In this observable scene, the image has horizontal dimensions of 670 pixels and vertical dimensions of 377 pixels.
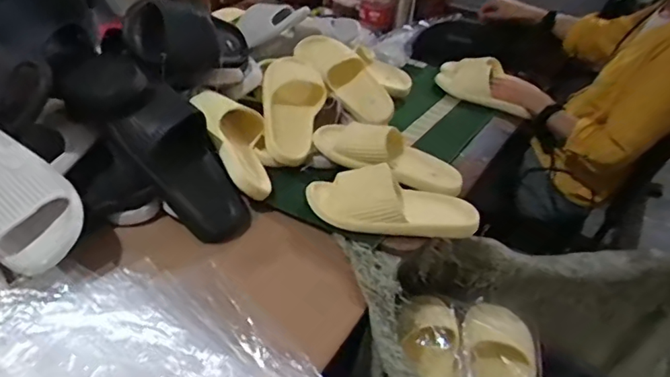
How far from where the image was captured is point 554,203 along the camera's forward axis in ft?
4.447

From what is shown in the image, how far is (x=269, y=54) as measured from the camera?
1269 millimetres

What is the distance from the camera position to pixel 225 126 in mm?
884

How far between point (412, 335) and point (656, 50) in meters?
0.734

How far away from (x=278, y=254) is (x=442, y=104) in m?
0.631

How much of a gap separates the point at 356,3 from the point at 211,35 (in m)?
0.994

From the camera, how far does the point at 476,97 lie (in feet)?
4.425

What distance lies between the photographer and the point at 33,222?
646 mm

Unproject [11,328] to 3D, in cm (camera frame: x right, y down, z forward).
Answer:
(-34.2, 14.8, 55.8)

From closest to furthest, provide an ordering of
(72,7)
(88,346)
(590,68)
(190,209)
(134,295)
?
1. (88,346)
2. (134,295)
3. (190,209)
4. (72,7)
5. (590,68)

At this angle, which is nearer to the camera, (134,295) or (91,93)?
(134,295)

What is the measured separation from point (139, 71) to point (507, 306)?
28.67 inches

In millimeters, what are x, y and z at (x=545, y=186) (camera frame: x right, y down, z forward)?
(524, -4, 1313)

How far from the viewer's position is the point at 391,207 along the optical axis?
2.630ft

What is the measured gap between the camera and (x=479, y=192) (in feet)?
4.612

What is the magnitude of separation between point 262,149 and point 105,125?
257 mm

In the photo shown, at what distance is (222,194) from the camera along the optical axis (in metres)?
0.789

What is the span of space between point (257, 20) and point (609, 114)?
82.7 cm

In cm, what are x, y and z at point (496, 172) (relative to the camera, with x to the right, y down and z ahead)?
(40.5, -4.0, 132.3)

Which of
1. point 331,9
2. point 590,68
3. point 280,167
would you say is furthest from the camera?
point 331,9

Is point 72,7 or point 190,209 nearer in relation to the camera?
point 190,209

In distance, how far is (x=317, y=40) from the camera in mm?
1114

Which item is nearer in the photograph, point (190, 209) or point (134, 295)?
point (134, 295)
